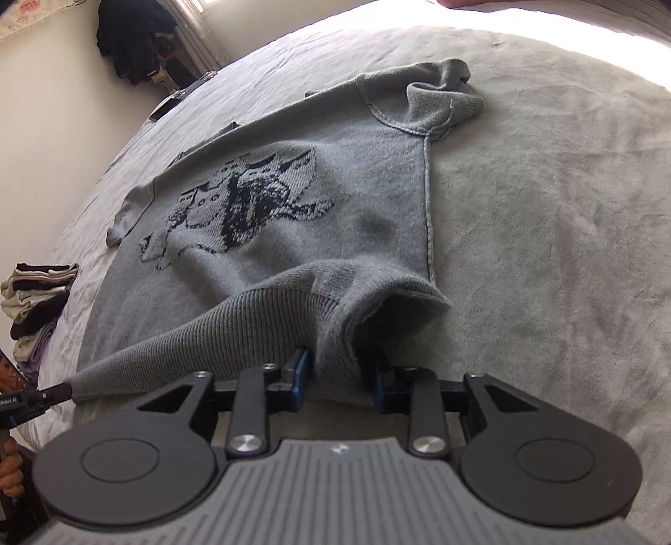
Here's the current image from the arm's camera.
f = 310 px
**Question:** Given the spot at pixel (243,456) and the dark knitted graphic at (239,201), return the one farther from the camera.
**Answer:** dark knitted graphic at (239,201)

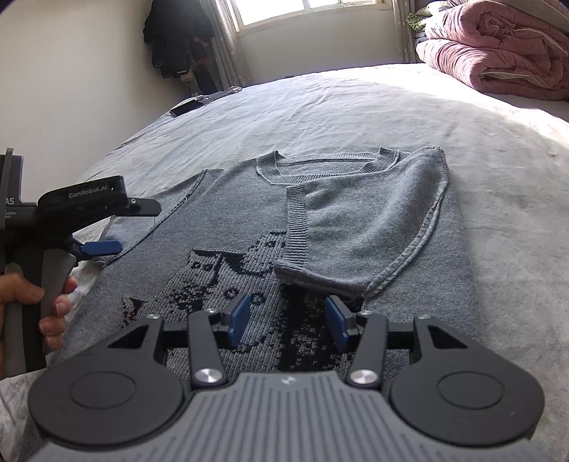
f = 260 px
**Question:** Given the bed at (355,107) and the grey sweater at (227,231), return the one farther from the camera.
**Answer:** bed

